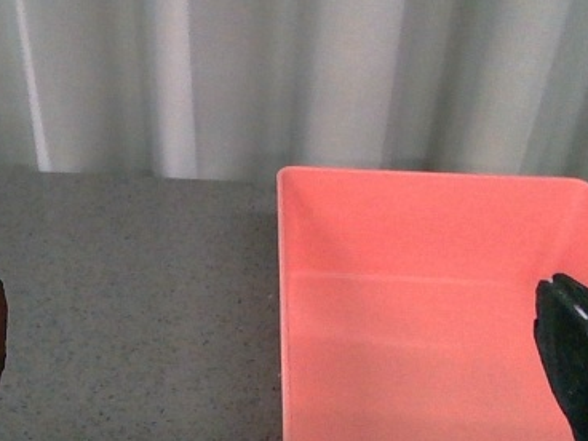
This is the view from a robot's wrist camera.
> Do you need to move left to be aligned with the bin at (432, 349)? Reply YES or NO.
NO.
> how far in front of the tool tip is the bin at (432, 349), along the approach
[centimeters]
25.9
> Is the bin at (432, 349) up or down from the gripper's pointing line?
down
